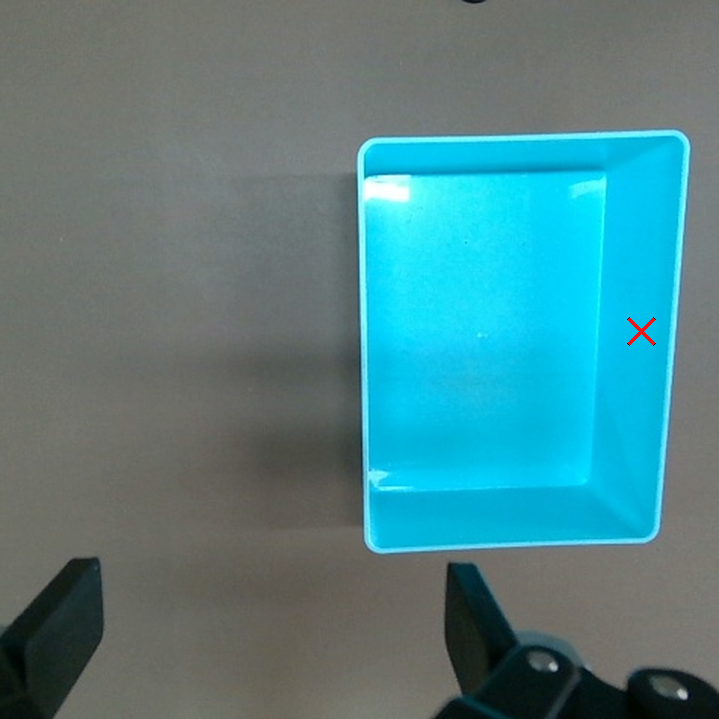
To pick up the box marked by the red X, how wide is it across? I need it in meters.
0.252 meters
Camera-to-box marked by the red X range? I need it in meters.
0.476 meters
